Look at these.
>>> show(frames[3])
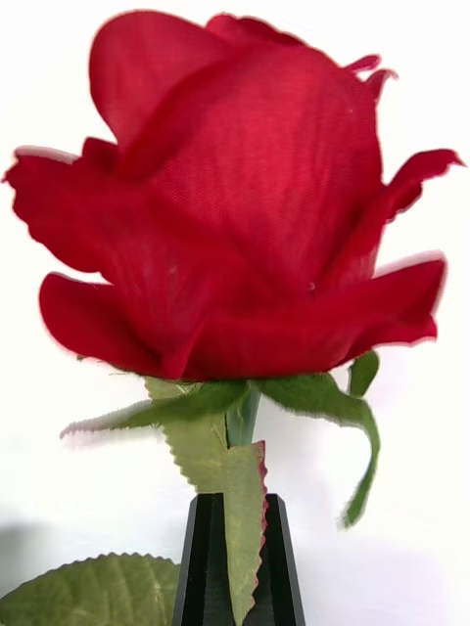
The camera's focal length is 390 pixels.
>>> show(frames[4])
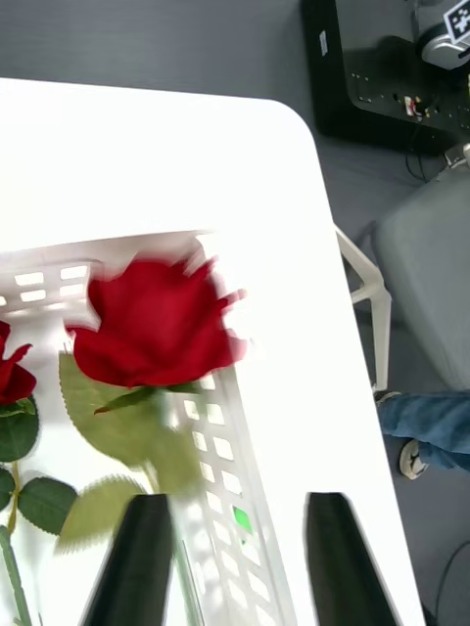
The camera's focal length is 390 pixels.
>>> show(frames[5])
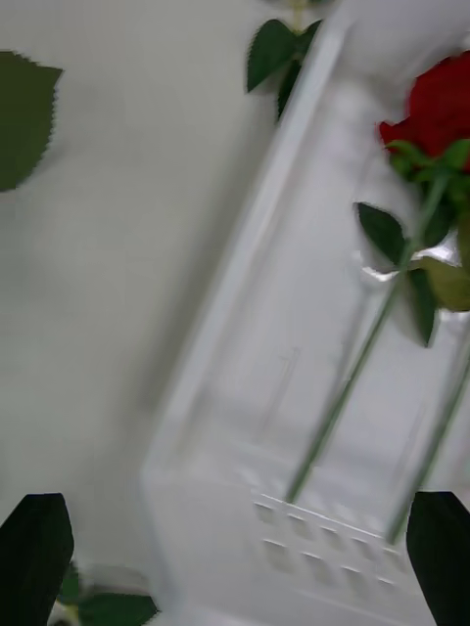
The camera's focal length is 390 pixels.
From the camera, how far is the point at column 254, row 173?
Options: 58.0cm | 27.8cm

27.8cm

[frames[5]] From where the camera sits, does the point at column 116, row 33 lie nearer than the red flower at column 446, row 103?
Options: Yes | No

No

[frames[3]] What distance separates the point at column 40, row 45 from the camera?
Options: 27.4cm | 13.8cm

13.8cm

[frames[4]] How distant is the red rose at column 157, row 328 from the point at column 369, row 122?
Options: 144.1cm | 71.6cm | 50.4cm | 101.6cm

144.1cm

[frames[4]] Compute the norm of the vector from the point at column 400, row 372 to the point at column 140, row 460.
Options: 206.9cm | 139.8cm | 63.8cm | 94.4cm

139.8cm

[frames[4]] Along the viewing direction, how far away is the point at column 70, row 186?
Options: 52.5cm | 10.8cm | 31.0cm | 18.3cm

31.0cm

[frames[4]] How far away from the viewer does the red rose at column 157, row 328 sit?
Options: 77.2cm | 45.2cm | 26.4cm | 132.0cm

26.4cm

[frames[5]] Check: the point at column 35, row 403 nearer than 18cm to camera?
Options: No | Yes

No

